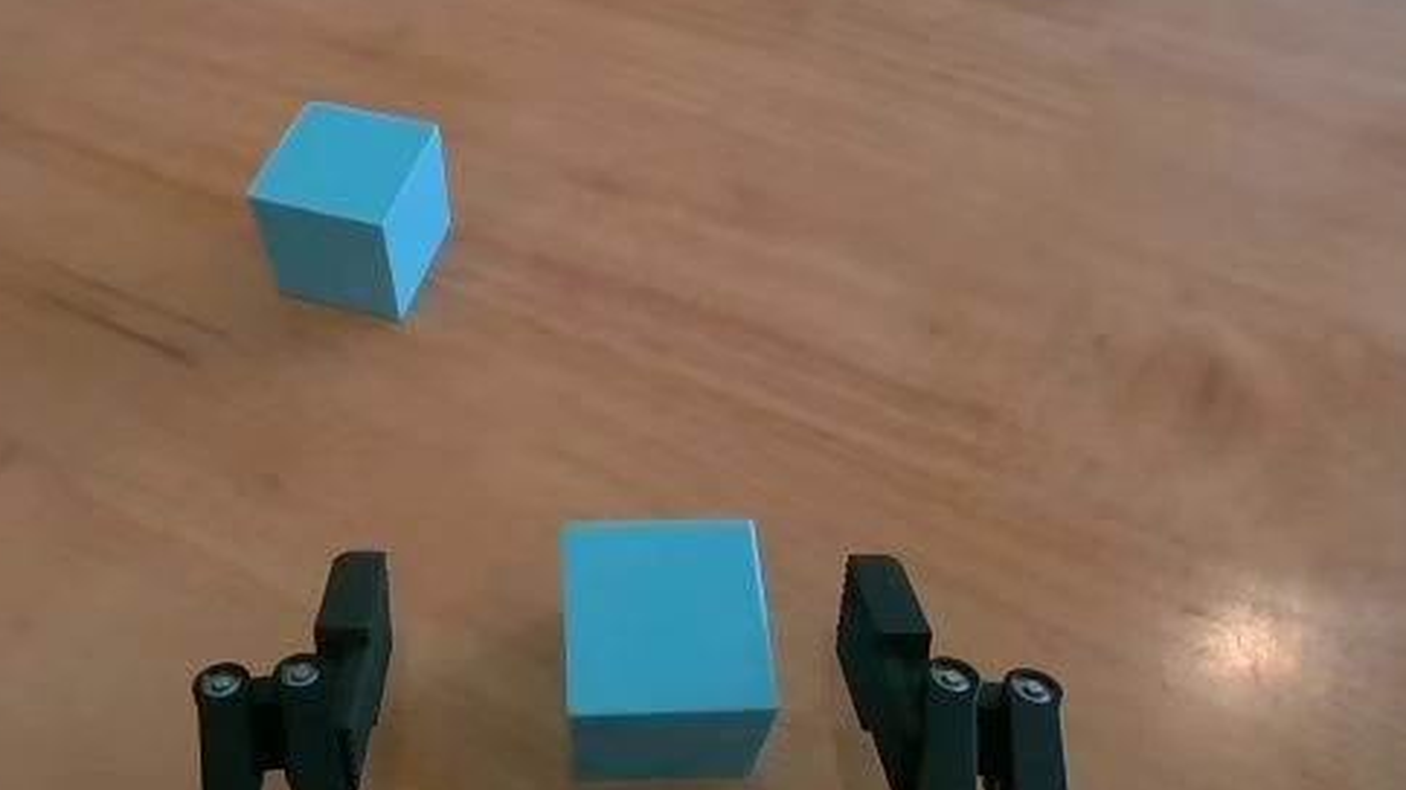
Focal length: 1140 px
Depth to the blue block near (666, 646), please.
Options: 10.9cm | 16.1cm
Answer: 16.1cm
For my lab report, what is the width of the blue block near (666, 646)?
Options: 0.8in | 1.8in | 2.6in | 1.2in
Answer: 1.2in
